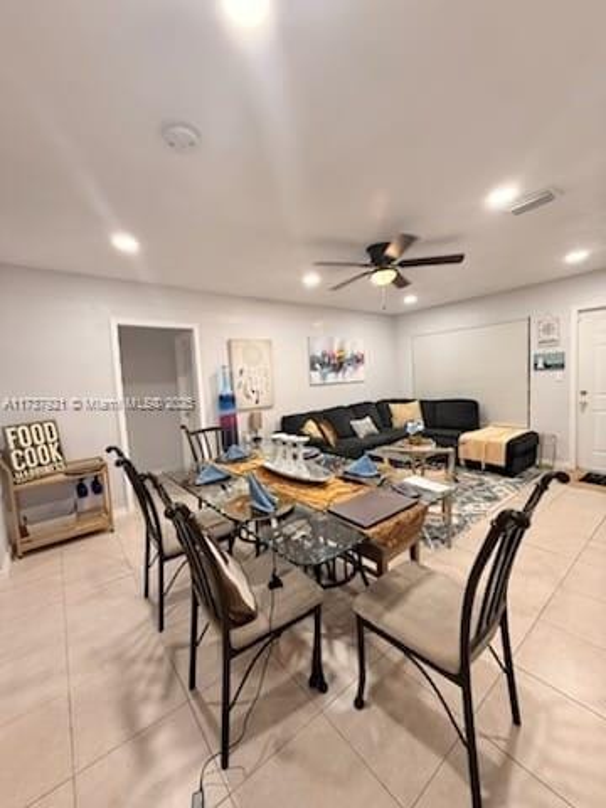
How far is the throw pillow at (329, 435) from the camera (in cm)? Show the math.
Endpoints: (320, 420), (335, 447)
Actual span ≈ 43.2 cm
Span in the image = sqrt((335 - 320)^2 + (447 - 420)^2) = 31 px
Focal length ≈ 350 px
Distance = focal length * actual span / span in the image = 350 * 43.2 / 31 = 487.7 cm
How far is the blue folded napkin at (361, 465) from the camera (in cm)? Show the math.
Endpoints: (344, 471), (378, 471)
Actual span ≈ 22.0 cm
Span in the image = 378 - 344 = 34 px
Distance = focal length * actual span / span in the image = 350 * 22.0 / 34 = 226.5 cm
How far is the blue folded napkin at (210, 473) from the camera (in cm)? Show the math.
Endpoints: (195, 481), (230, 474)
Actual span ≈ 25.1 cm
Span in the image = sqrt((230 - 195)^2 + (481 - 474)^2) = 36 px
Distance = focal length * actual span / span in the image = 350 * 25.1 / 36 = 244.0 cm
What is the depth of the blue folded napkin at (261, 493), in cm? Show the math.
Endpoints: (247, 480), (276, 511)
Actual span ≈ 22.4 cm
Span in the image = sqrt((276 - 247)^2 + (511 - 480)^2) = 42 px
Distance = focal length * actual span / span in the image = 350 * 22.4 / 42 = 186.7 cm
